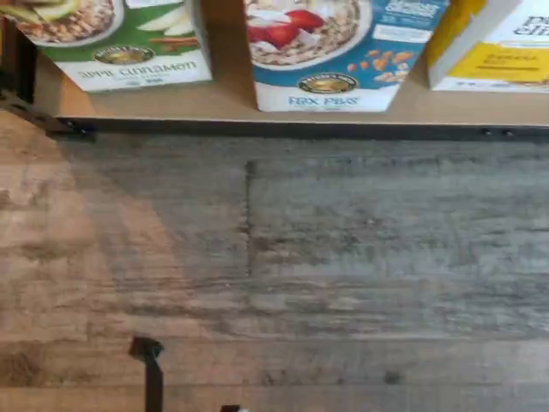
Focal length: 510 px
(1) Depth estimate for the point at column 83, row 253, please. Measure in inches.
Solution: 22.9 in
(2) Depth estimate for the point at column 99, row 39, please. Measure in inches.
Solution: 15.5 in
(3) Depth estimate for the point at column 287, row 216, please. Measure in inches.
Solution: 22.8 in
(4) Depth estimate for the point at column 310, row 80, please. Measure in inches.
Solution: 16.5 in
